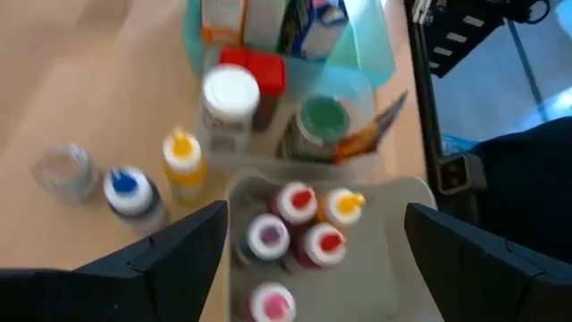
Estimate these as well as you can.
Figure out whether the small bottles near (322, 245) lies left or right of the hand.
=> Right.
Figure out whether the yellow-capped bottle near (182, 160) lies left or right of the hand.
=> Left.
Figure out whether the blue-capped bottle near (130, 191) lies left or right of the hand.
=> Left.
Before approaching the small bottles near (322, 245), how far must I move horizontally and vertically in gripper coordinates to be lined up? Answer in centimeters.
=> 1.4cm to the right, then 7.5cm down.
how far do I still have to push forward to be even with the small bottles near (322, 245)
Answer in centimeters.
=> 8.5cm.
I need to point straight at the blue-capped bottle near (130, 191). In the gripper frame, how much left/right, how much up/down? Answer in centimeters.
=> 11.8cm to the left, then 2.9cm down.
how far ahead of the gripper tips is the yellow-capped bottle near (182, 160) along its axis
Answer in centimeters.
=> 10.5cm.
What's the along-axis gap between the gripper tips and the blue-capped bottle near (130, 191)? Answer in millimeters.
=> 80mm.
